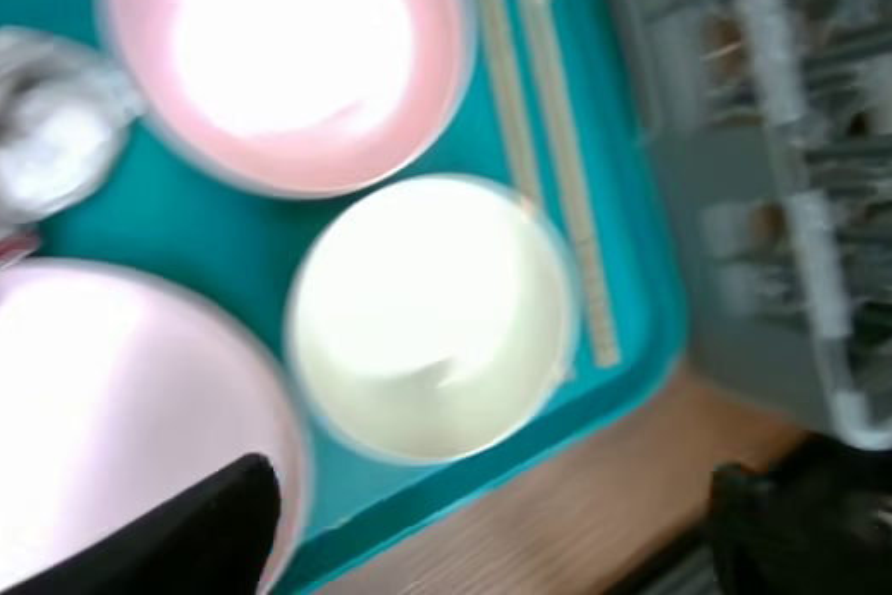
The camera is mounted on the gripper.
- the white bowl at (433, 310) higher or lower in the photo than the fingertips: higher
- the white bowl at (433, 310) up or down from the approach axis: down
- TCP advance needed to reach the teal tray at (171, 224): 0.152 meters
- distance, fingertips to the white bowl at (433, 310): 0.167 meters
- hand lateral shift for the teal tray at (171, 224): left by 0.137 meters
